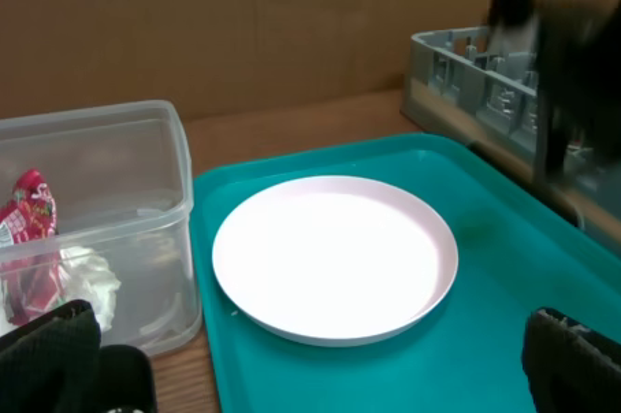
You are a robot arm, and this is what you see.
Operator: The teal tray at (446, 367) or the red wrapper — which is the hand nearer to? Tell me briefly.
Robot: The teal tray is nearer.
